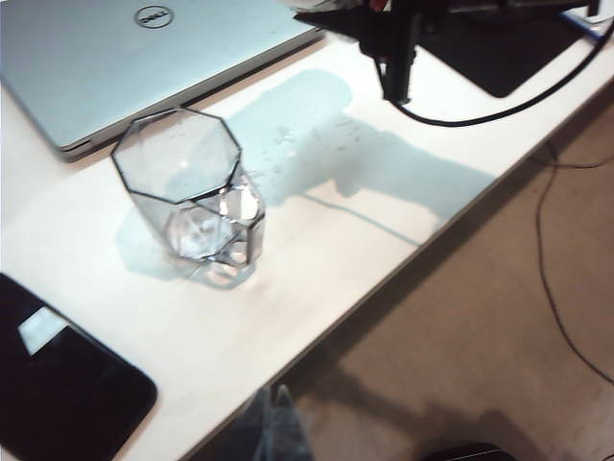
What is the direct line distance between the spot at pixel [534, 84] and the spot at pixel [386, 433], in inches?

Just about 31.9 inches.

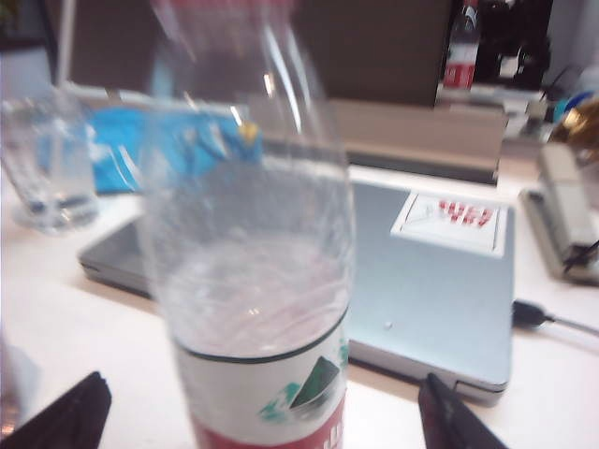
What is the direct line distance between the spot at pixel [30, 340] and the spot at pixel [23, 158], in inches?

Just about 6.4 inches.

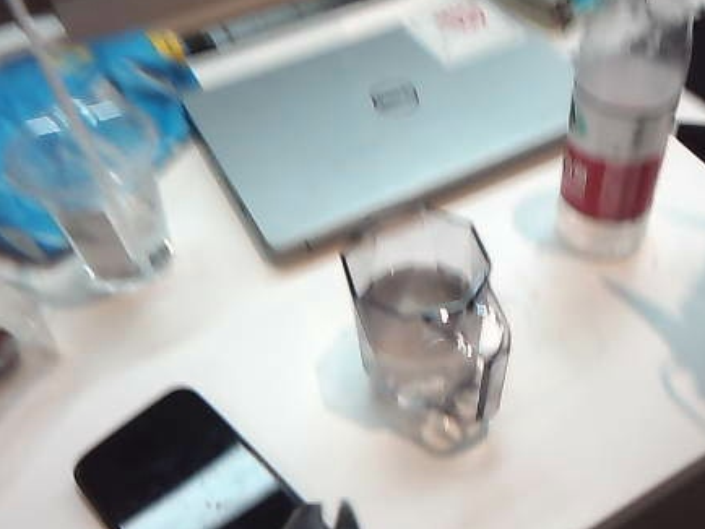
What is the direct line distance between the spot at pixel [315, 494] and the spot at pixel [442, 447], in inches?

Just about 3.1 inches.

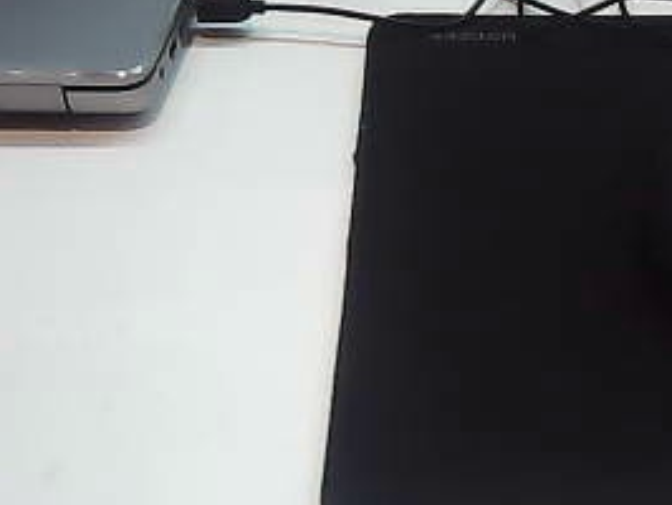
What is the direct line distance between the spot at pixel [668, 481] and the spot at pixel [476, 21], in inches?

Just about 10.6 inches.

